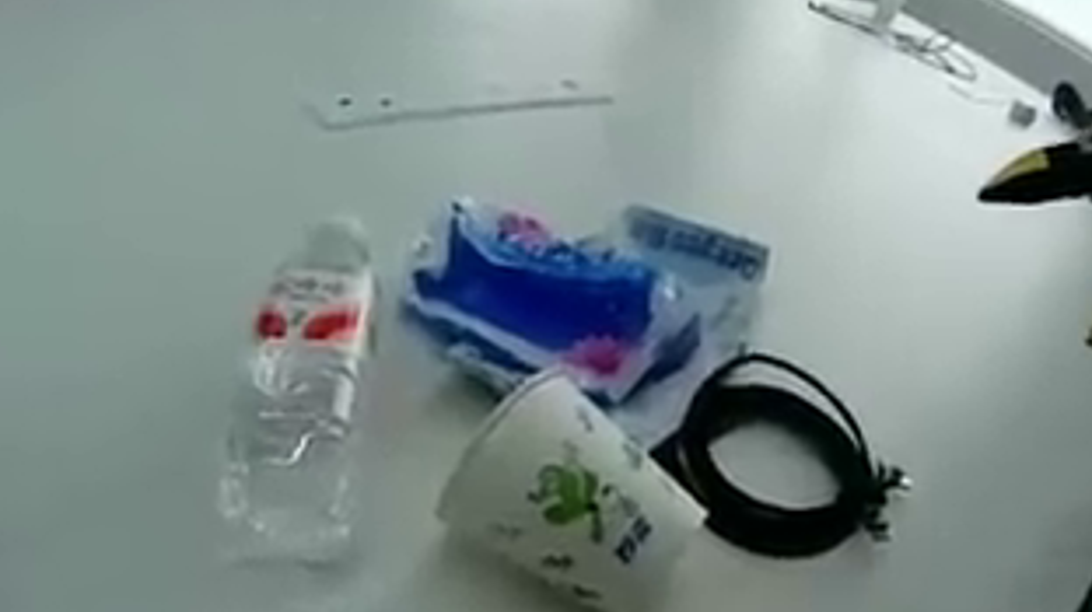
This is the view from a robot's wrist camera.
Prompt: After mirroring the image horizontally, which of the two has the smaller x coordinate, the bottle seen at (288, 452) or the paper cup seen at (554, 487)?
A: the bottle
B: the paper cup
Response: B

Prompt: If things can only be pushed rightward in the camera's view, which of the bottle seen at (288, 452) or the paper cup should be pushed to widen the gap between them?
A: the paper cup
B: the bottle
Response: A

